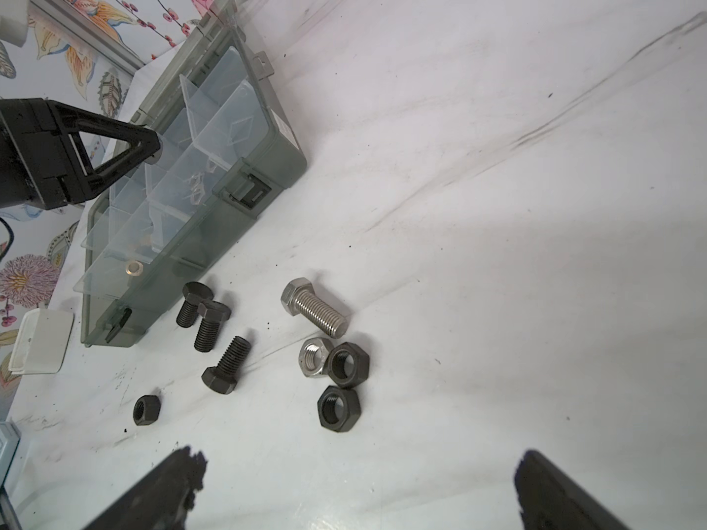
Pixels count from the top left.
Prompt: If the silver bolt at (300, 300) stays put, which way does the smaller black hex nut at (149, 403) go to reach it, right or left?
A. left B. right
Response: B.

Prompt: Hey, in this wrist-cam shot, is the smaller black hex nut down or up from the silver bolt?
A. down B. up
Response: A.

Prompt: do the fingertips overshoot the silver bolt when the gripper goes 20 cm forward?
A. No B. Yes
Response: B.

